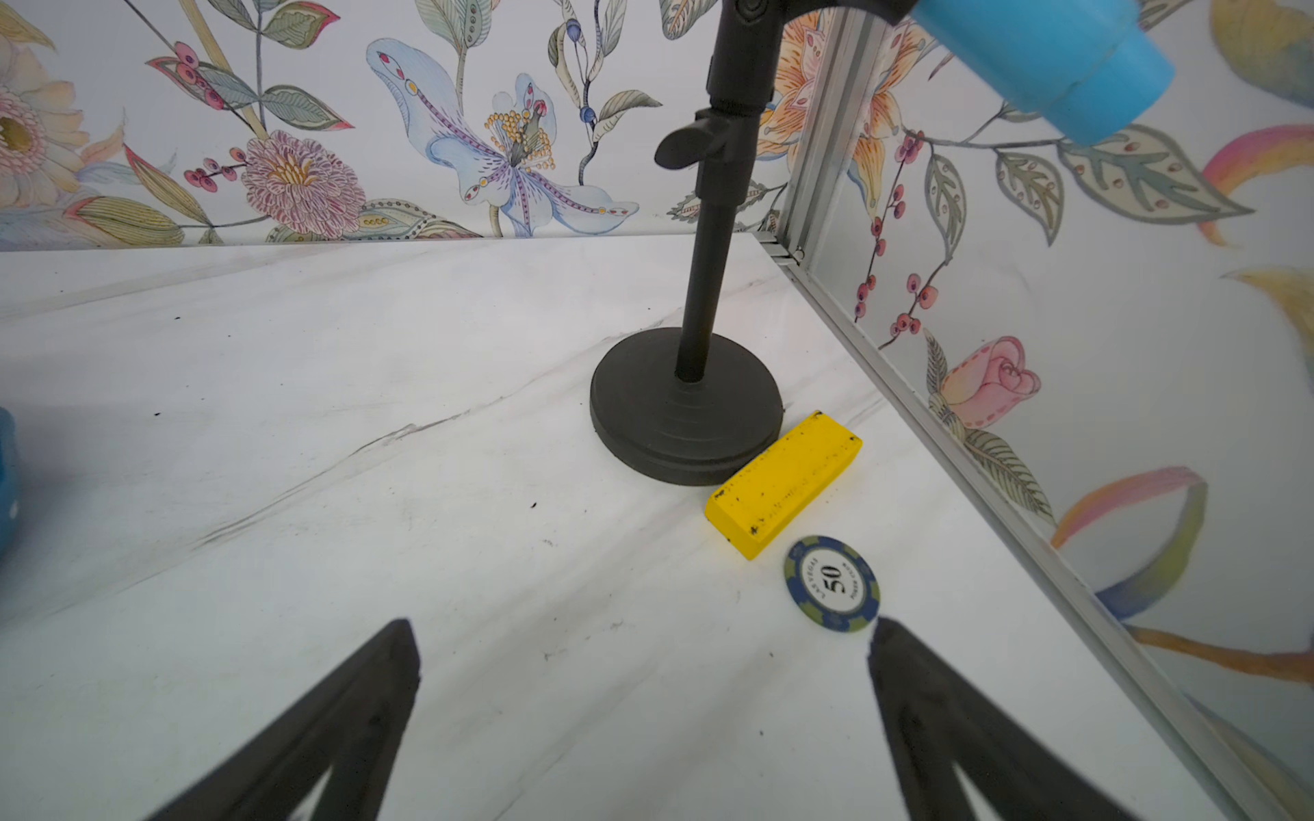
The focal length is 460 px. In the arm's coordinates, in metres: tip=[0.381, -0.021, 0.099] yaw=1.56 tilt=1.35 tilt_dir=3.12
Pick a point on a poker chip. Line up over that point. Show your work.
Poker chip: at (828, 574)
Where the gripper would land: (626, 781)
Gap right in the picture: about 0.087 m
Gap up in the picture: about 0.071 m
Picture right, in the arm's axes = (cos(yaw), sin(yaw)) = (cos(1.56), sin(1.56)) = (0.011, 1.000)
Picture up, in the arm's axes = (-sin(yaw), cos(yaw)) = (-1.000, 0.011)
Move = gap right * picture right + gap up * picture up = 0.087 * (0.011, 1.000) + 0.071 * (-1.000, 0.011) = (-0.070, 0.088) m
Goal = tip + move = (0.381, -0.021) + (-0.070, 0.088) = (0.311, 0.067) m
Length of the move = sqrt((-0.070)^2 + 0.088^2) = 0.112 m
Lined up before moving (within 0.02 m)? 0.112 >= 0.02, so no
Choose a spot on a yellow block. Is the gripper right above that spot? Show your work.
Yellow block: at (787, 477)
Where the gripper would land: (626, 781)
Gap right in the picture: about 0.074 m
Gap up in the picture: about 0.110 m
Picture right, in the arm's axes = (cos(yaw), sin(yaw)) = (cos(1.56), sin(1.56)) = (0.011, 1.000)
Picture up, in the arm's axes = (-sin(yaw), cos(yaw)) = (-1.000, 0.011)
Move = gap right * picture right + gap up * picture up = 0.074 * (0.011, 1.000) + 0.110 * (-1.000, 0.011) = (-0.109, 0.075) m
Goal = tip + move = (0.381, -0.021) + (-0.109, 0.075) = (0.272, 0.054) m
Length of the move = sqrt((-0.109)^2 + 0.075^2) = 0.132 m
Lined up (within 0.02 m)? 0.132 >= 0.02, so no
